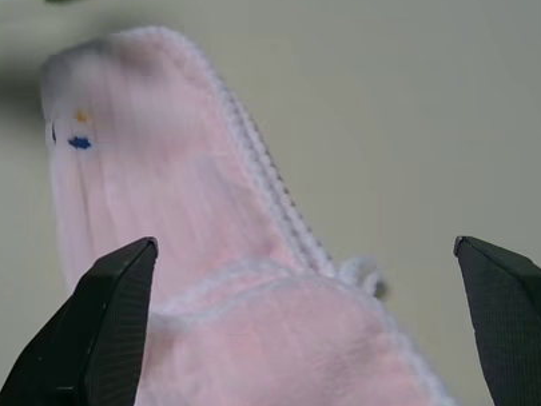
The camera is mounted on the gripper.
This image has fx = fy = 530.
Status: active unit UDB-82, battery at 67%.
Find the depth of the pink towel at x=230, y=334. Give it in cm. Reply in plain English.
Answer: Looking through the camera, the pink towel at x=230, y=334 is about 23.0 centimeters away.
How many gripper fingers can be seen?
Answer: Two
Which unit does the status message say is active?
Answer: UDB-82
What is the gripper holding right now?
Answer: Nothing; its fingers are open.
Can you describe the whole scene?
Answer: A pink cloth with white edging lies on a plain, pale beige or grey surface. It has a small dark blue and orange mark near one end. Two black gripper fingers show at the lower left and right, and the picture is slightly blurry.
